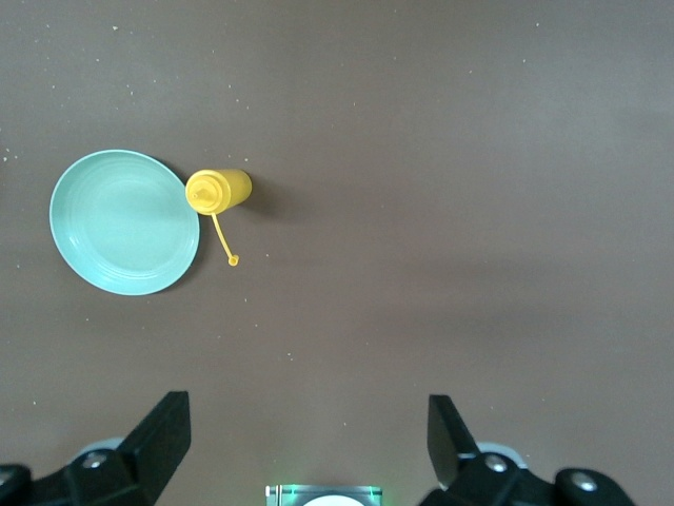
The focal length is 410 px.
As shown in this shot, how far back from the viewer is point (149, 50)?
1.704 ft

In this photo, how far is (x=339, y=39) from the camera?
1.719 ft

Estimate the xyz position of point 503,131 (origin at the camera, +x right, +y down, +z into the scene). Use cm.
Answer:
(22.6, -17.0, 55.8)

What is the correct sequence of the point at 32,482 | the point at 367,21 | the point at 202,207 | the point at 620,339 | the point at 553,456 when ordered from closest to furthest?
the point at 32,482 < the point at 202,207 < the point at 367,21 < the point at 620,339 < the point at 553,456

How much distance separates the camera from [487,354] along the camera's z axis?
0.636 metres

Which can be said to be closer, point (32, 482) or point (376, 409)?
point (32, 482)

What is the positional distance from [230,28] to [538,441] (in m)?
0.781

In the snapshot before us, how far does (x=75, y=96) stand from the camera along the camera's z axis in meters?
0.529

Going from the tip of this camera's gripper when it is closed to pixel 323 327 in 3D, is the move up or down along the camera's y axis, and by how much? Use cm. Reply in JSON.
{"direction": "down", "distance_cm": 4.9}

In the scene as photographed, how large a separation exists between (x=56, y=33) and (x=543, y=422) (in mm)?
905

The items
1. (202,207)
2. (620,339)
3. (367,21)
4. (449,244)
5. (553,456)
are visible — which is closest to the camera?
(202,207)

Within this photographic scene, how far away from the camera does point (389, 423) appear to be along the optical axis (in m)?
0.659

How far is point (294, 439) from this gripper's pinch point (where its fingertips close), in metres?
0.555

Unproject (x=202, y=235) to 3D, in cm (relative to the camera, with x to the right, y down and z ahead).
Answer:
(-19.4, -2.7, 57.6)

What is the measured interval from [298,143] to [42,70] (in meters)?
0.340

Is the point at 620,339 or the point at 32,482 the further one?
the point at 620,339

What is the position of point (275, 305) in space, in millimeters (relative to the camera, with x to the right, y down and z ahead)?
(-96, 75, 606)

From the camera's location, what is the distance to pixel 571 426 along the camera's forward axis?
672 millimetres

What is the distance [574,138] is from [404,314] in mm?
345

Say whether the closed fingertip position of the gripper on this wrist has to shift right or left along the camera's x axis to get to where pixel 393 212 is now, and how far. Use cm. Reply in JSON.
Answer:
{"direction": "right", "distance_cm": 8.6}

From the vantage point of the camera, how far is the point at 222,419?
64.7cm

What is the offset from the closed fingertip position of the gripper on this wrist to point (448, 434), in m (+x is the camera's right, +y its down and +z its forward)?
(0.043, -0.006, -0.043)

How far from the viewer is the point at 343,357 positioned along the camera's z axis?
629mm

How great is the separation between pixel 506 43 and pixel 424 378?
494 mm

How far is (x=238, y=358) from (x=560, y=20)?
2.135 feet

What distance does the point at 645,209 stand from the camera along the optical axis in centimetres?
59.1

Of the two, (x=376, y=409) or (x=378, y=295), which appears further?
(x=376, y=409)
